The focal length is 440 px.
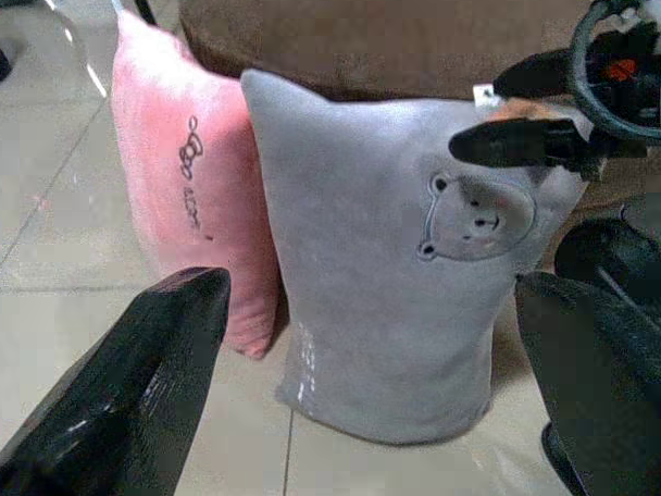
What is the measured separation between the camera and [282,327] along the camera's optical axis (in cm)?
64.1

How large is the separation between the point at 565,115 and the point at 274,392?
0.476 m

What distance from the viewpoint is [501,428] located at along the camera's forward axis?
54.1 centimetres

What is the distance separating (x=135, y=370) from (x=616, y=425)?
0.072 metres

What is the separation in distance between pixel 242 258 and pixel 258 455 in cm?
25.1

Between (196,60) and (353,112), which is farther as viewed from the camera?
(196,60)

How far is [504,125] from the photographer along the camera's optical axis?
0.243 meters

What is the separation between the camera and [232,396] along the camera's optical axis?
59.4 cm

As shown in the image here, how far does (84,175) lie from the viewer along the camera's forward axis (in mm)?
902

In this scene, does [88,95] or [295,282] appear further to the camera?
[88,95]

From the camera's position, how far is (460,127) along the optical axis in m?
0.294

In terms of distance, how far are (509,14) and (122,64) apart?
0.376 m

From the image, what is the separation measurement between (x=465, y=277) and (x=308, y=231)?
129 mm

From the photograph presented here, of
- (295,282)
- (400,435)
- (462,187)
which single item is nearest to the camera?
(462,187)

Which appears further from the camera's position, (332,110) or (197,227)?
(197,227)

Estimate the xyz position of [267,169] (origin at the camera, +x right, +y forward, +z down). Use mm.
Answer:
(-50, 350, -62)

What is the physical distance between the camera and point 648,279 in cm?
35.5

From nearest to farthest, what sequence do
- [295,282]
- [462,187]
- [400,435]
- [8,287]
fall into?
[462,187] < [295,282] < [400,435] < [8,287]

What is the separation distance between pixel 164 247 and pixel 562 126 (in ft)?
1.420

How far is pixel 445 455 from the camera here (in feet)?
1.736

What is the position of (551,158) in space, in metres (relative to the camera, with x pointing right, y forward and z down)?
(0.118, 0.233, -0.048)

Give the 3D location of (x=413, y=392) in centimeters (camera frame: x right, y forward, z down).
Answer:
(8.4, 44.5, 14.5)

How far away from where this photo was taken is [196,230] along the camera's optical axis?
0.464m
